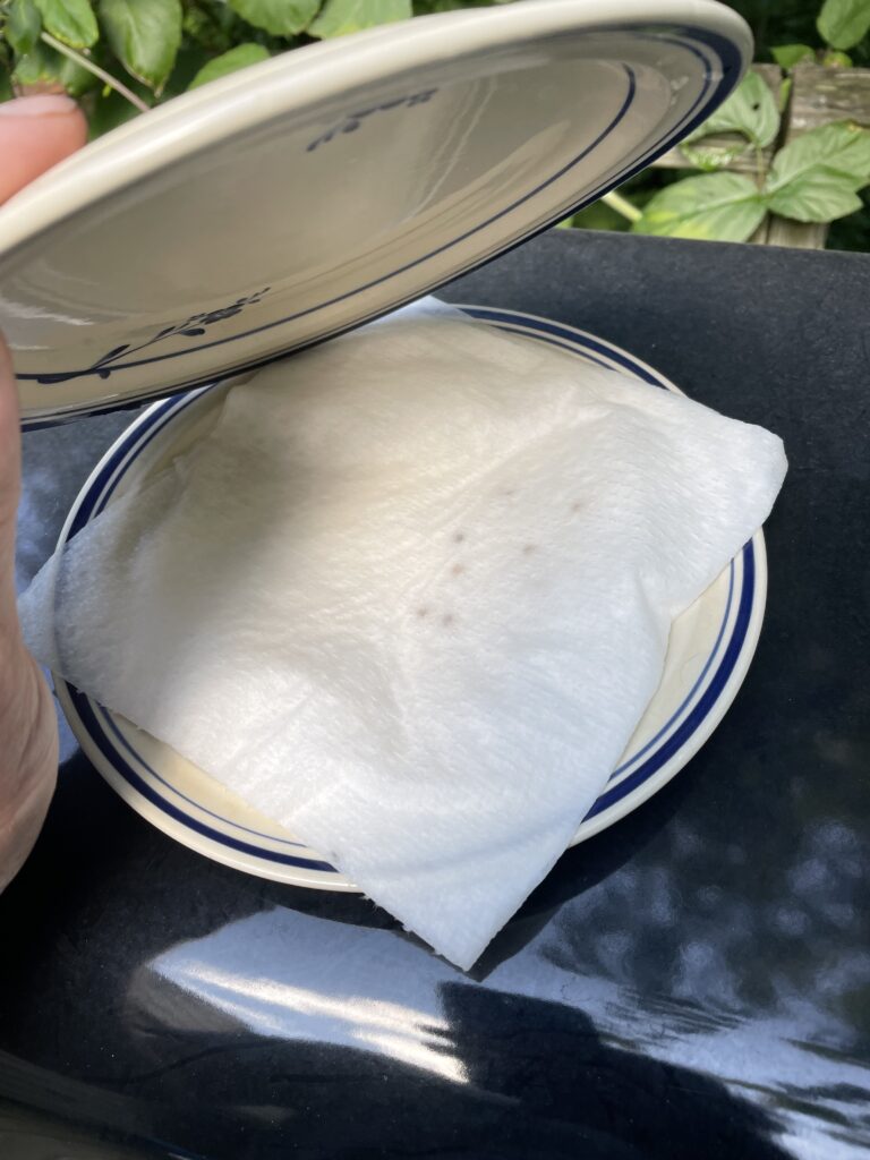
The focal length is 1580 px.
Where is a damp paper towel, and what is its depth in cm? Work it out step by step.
Pixel: (409, 600)
Endpoints: (102, 699), (781, 474)
Size in pixels = √((781 - 102)² + (699 - 474)²) = 715 px
Real size ≈ 18.3 cm
Distance = focal length × real size / size in pixels = 1580 × 18.3 / 715 = 40.4 cm
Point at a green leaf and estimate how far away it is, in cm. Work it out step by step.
Pixel: (706, 209)
Endpoints: (634, 222), (764, 203)
Size in pixels = √((764 - 634)² + (222 - 203)²) = 131 px
Real size ≈ 6.2 cm
Distance = focal length × real size / size in pixels = 1580 × 6.2 / 131 = 74.8 cm
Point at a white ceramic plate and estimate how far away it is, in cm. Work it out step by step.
Pixel: (276, 852)
Endpoints: (61, 694), (758, 625)
Size in pixels = √((758 - 61)² + (694 - 625)²) = 700 px
Real size ≈ 17.1 cm
Distance = focal length × real size / size in pixels = 1580 × 17.1 / 700 = 38.6 cm
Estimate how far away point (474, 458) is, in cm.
43.1
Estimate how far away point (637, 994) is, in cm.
37.5
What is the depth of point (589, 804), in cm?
36.4
